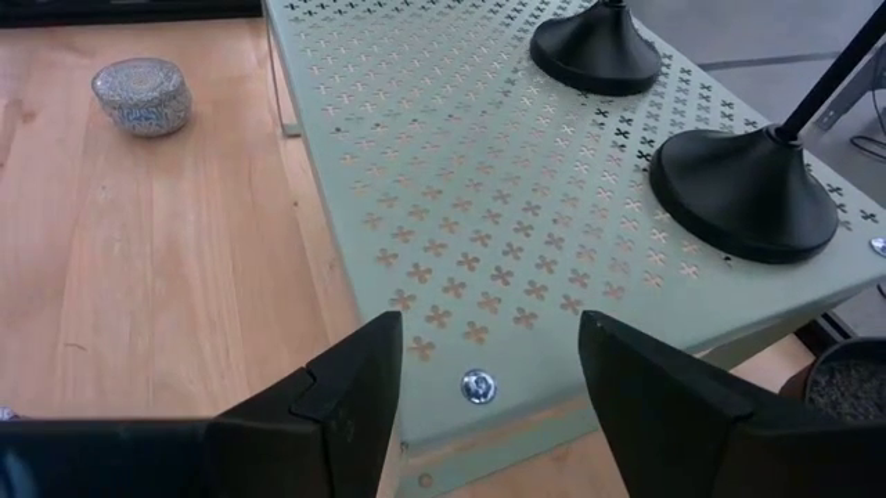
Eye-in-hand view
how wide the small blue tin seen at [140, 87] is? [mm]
Around 59 mm, I'd say.

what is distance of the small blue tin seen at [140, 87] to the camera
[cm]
I'd estimate 33.7 cm.

